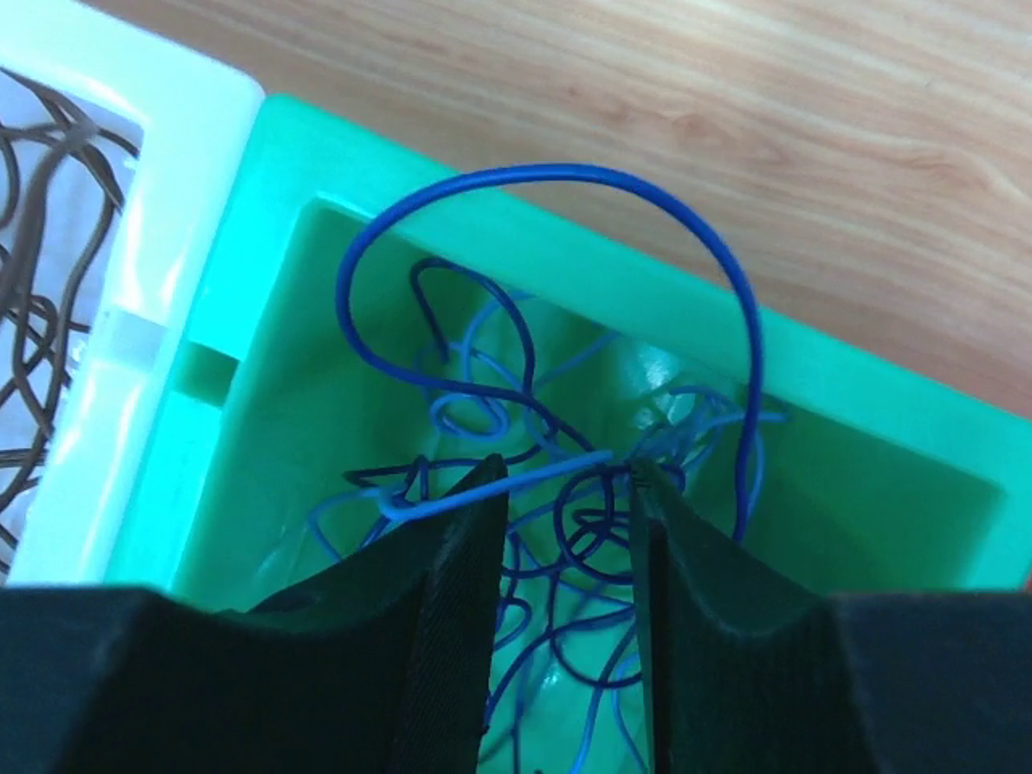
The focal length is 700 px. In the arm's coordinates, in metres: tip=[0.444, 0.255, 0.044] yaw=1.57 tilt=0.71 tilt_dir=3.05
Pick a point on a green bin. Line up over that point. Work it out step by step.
Green bin: at (889, 410)
Spot straight below the gripper: (568, 455)
Error right in the image ≈ 0.042 m
Error up in the image ≈ 0.024 m
Image right, in the arm's axes = (cos(yaw), sin(yaw)) = (cos(1.57), sin(1.57)) = (0.001, 1.000)
Image up, in the arm's axes = (-sin(yaw), cos(yaw)) = (-1.000, 0.001)
Move = error right · image right + error up · image up = 0.042 · (0.001, 1.000) + 0.024 · (-1.000, 0.001) = (-0.024, 0.042) m
Target = tip + move = (0.444, 0.255) + (-0.024, 0.042) = (0.420, 0.297) m
Distance to move = √((-0.024)² + 0.042²) = 0.048 m
Lined up already (within 0.02 m)? 0.048 ≥ 0.02, so no
